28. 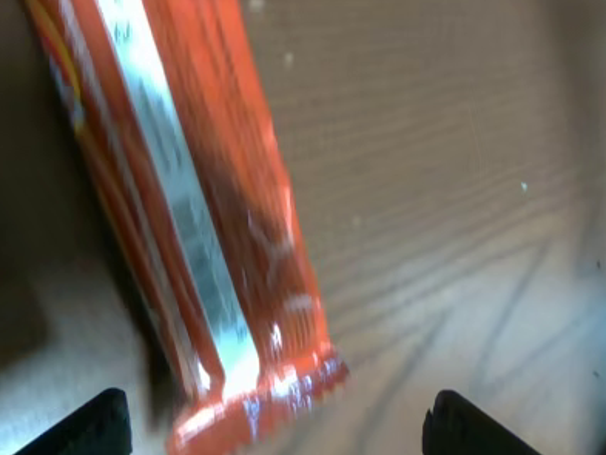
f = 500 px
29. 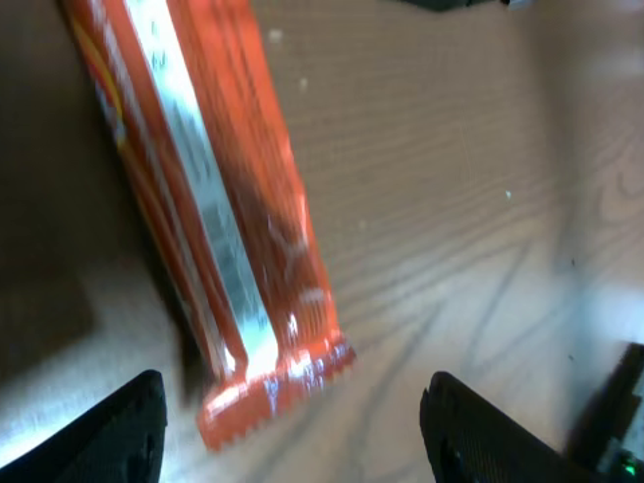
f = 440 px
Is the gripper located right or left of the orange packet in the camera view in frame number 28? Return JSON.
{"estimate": "right"}
